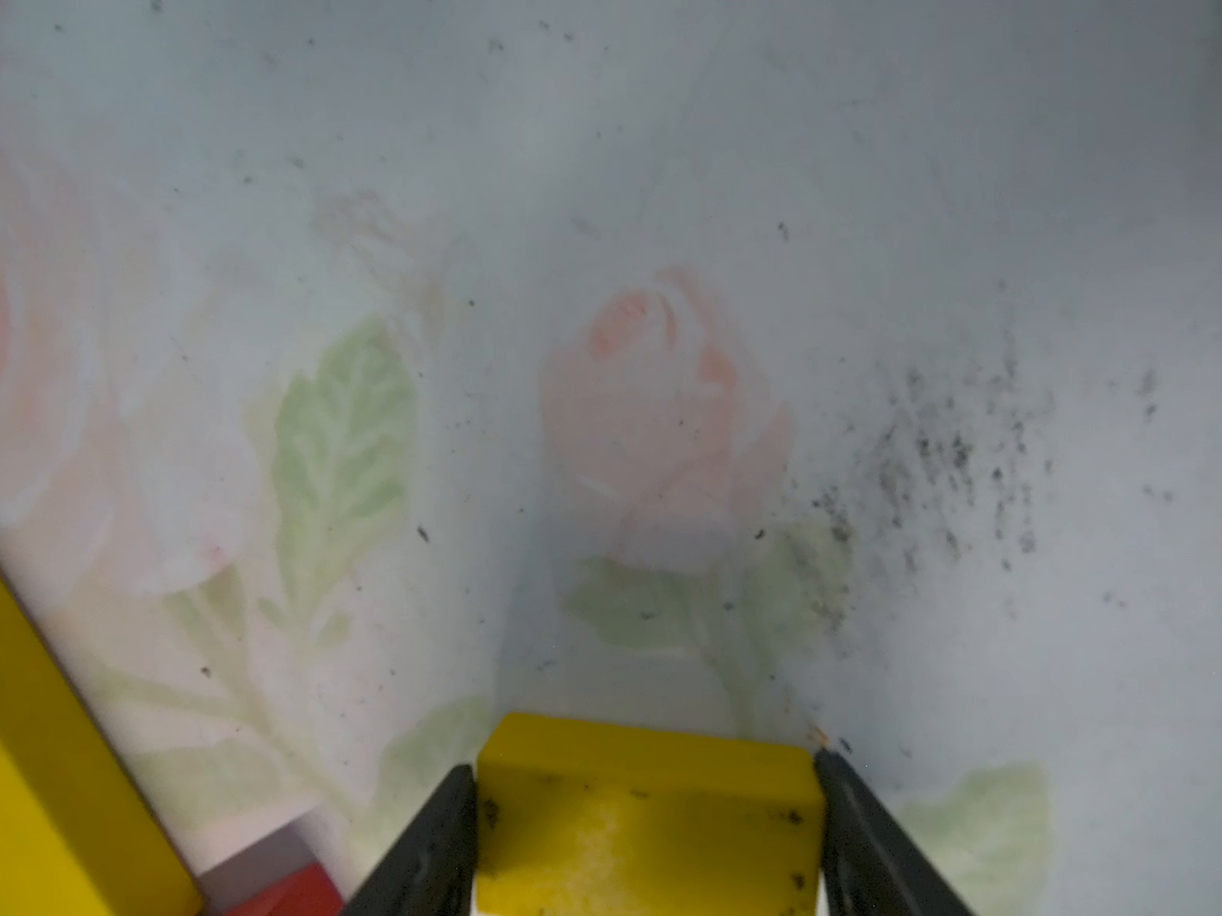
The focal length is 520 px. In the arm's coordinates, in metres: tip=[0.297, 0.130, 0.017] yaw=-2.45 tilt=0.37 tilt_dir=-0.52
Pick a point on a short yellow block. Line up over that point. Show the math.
Short yellow block: pixel (647, 807)
Spot straight below the gripper: (631, 775)
Gap right in the picture: about 0.004 m
Gap up in the picture: about 0.003 m
Picture right, in the arm's axes = (cos(yaw), sin(yaw)) = (cos(-2.45), sin(-2.45)) = (-0.770, -0.638)
Picture up, in the arm's axes = (-sin(yaw), cos(yaw)) = (0.638, -0.770)
Move = gap right * picture right + gap up * picture up = 0.004 * (-0.770, -0.638) + 0.003 * (0.638, -0.770) = (-0.001, -0.005) m
Target = tip + move = (0.297, 0.130) + (-0.001, -0.005) = (0.296, 0.125) m
Length of the move = sqrt((-0.001)^2 + (-0.005)^2) = 0.005 m
Lined up before moving (within 0.02 m)? 0.005 < 0.02, so yes
